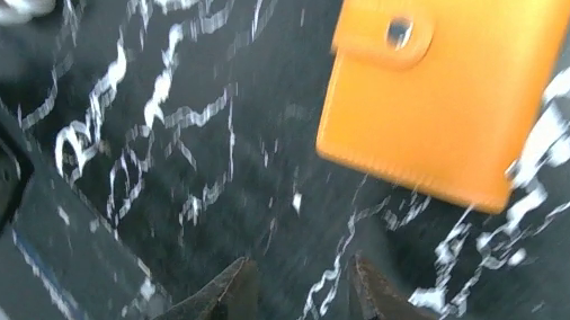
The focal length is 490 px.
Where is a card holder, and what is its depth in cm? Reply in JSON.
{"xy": [457, 10], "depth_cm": 16.9}
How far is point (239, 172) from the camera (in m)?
0.241
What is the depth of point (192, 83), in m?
0.246
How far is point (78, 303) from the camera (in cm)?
30.8
